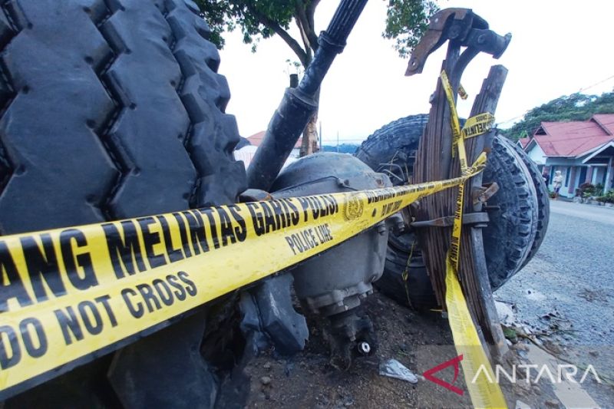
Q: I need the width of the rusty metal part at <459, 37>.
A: 28 cm.
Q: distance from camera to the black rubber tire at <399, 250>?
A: 169 cm.
